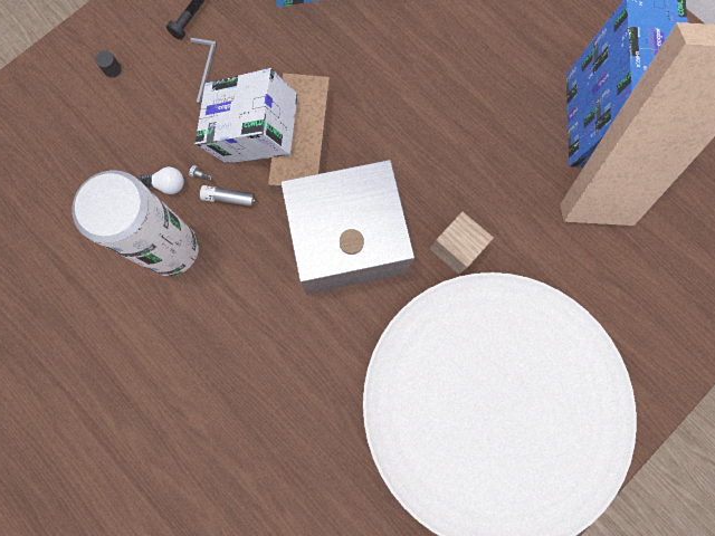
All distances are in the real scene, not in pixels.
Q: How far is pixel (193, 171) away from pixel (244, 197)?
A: 2.2 inches
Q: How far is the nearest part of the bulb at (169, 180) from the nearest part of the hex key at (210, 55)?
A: 3.0 inches
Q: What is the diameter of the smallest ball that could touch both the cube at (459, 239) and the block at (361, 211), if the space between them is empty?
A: 1.1 inches
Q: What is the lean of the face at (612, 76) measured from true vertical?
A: 0°
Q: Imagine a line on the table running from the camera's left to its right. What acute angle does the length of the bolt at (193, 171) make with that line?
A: 24°
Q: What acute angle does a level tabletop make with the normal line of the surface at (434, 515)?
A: 61°
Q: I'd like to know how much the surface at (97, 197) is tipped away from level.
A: 0°
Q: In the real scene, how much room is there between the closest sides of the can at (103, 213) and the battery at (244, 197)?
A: 1.1 inches
